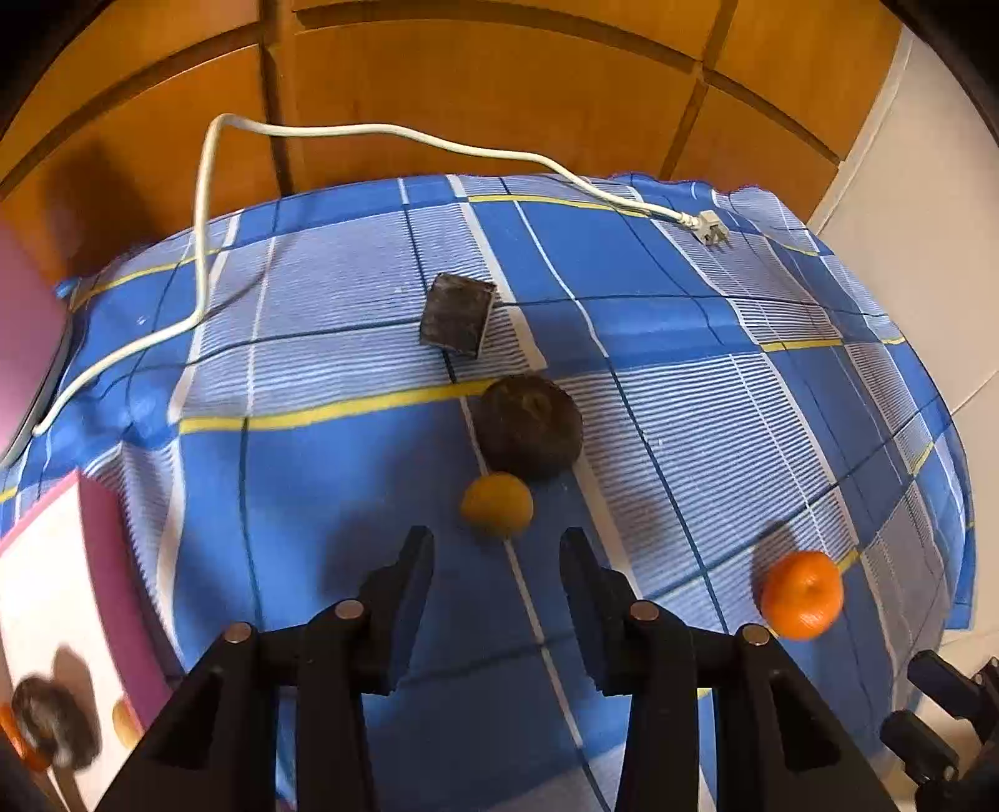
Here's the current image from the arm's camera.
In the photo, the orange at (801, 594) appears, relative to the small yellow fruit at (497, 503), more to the right.
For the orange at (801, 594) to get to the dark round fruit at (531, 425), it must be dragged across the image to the left.
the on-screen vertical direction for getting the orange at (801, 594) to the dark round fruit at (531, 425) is up
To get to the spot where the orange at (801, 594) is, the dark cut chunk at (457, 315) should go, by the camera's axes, 143 mm right, 115 mm down and 40 mm back.
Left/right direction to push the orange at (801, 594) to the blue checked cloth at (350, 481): left.
